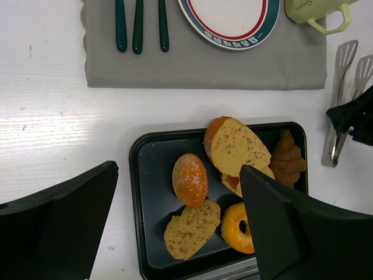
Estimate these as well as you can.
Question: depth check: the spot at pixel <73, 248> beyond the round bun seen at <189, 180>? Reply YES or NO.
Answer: NO

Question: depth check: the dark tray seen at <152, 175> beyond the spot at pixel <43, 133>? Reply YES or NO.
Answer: YES

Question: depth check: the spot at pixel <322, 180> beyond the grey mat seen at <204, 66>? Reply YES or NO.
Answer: YES

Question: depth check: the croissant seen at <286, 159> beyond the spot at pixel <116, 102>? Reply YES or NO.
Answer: YES

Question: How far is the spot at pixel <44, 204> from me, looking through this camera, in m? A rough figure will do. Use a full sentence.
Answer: The spot at pixel <44, 204> appears at a camera distance of 0.08 m.

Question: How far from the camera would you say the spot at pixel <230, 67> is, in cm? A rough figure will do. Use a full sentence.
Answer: The camera sees the spot at pixel <230, 67> at a depth of 40 cm.

